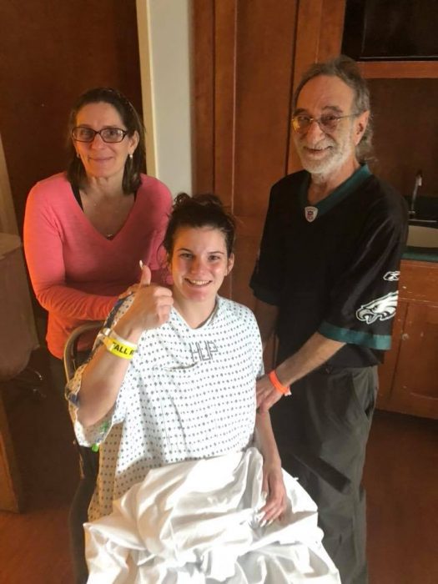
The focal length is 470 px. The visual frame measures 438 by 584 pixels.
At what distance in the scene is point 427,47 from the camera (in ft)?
6.06

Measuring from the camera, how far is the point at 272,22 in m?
1.84

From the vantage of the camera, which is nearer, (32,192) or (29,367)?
(32,192)

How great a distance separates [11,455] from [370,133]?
170cm

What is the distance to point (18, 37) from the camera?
7.36 ft

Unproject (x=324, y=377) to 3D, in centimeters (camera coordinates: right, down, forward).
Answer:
(32, 26, 142)

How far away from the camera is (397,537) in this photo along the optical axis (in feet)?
6.05

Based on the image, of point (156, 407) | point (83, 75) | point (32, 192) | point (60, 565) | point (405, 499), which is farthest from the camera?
point (83, 75)

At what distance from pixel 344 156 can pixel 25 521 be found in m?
1.78

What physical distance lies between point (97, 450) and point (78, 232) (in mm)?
612

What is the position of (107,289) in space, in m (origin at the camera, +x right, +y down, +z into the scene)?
(-0.34, -0.01, 1.43)

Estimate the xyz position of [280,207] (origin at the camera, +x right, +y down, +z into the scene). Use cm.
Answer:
(19, -26, 147)

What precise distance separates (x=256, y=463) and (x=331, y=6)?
1.65 meters

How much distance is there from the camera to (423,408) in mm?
2268

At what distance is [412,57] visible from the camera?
73.5 inches

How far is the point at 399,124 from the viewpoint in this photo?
2.31 m

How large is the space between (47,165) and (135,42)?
790 mm

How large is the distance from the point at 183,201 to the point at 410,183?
1.61 metres

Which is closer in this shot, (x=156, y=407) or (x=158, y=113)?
(x=156, y=407)

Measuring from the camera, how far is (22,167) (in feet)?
8.29

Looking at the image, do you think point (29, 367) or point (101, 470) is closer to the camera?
point (101, 470)

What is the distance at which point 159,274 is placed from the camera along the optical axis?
1459 mm

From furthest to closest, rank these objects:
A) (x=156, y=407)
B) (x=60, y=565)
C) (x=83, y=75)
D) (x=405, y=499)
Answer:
(x=83, y=75) > (x=405, y=499) > (x=60, y=565) > (x=156, y=407)
